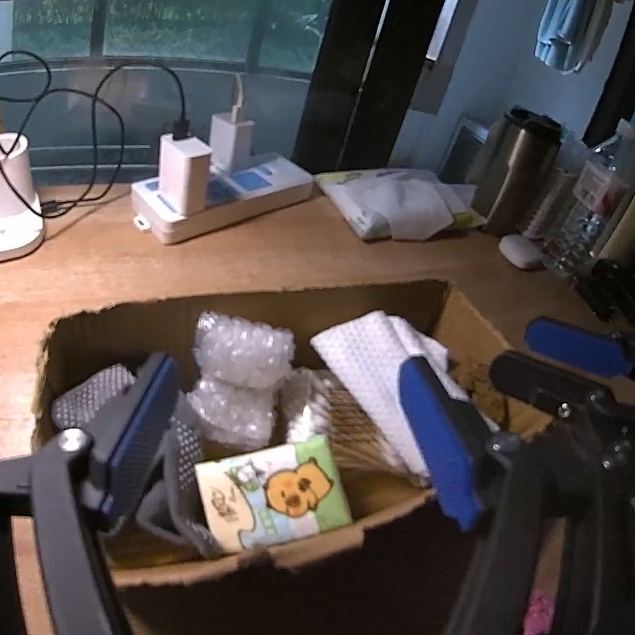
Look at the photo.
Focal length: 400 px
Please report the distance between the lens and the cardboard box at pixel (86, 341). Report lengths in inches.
It's about 7.4 inches away.
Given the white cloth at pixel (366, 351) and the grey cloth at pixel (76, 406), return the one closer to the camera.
Looks like the grey cloth.
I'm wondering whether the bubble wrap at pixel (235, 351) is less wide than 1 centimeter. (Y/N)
N
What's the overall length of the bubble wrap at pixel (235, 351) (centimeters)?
I make the bubble wrap at pixel (235, 351) about 5.0 centimeters.
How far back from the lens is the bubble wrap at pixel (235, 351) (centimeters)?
Depth: 19.3 centimeters.
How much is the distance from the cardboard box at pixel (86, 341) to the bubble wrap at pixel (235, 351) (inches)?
Around 3.1 inches.
